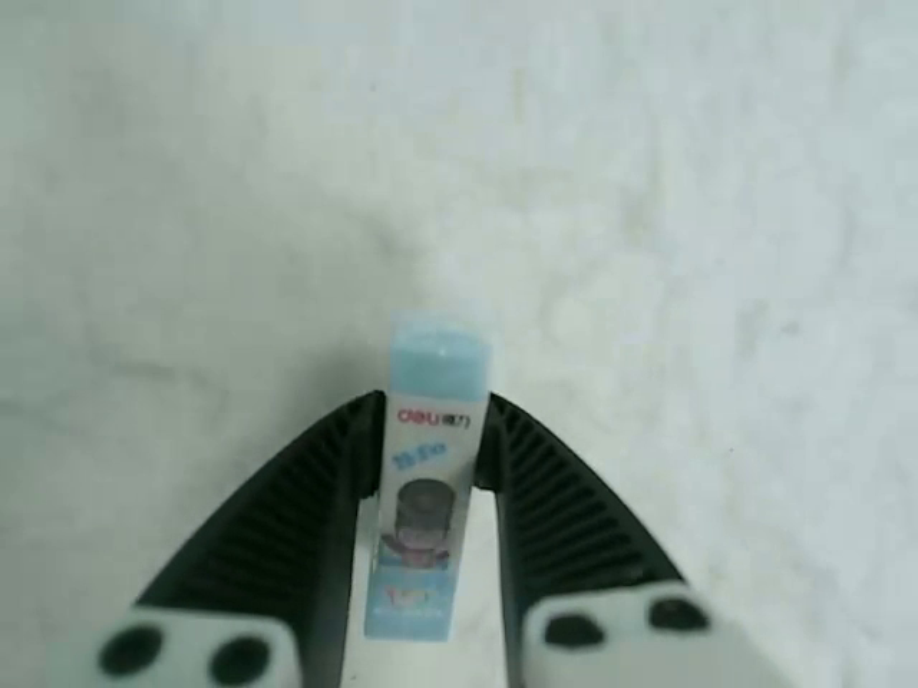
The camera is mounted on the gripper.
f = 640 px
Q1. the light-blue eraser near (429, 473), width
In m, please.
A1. 0.017 meters

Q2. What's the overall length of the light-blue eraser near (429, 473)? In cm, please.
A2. 6.4 centimeters

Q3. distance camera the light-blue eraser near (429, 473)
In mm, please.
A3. 124 millimeters

